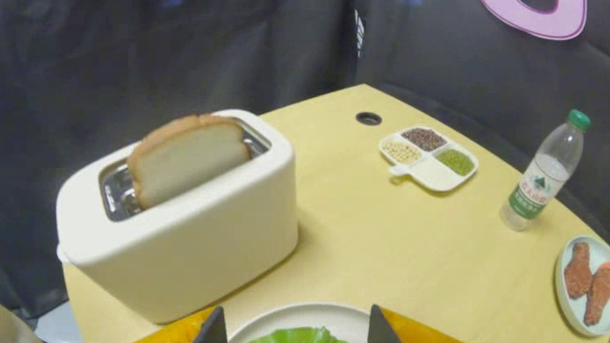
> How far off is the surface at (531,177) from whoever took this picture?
32.3 cm from the camera.
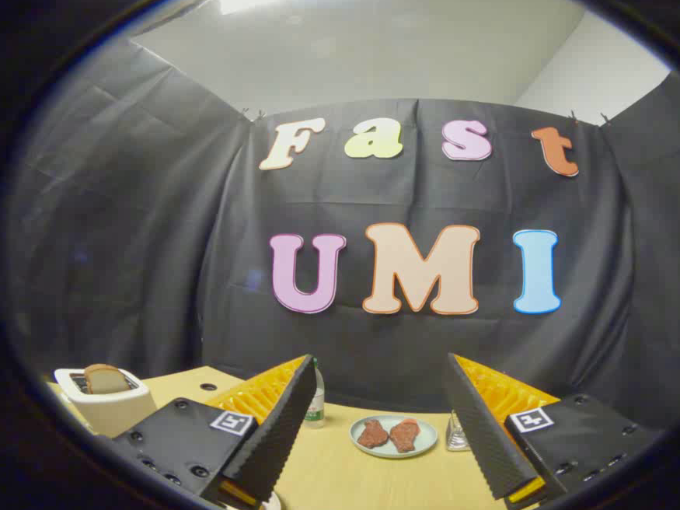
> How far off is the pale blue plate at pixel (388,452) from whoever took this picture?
37.1 cm from the camera.
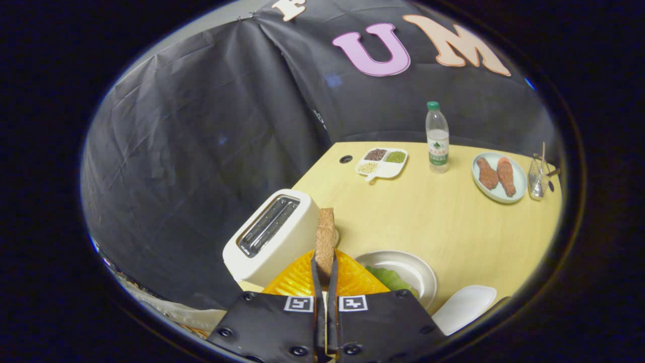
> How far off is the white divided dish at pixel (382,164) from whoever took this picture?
50.7 cm from the camera.
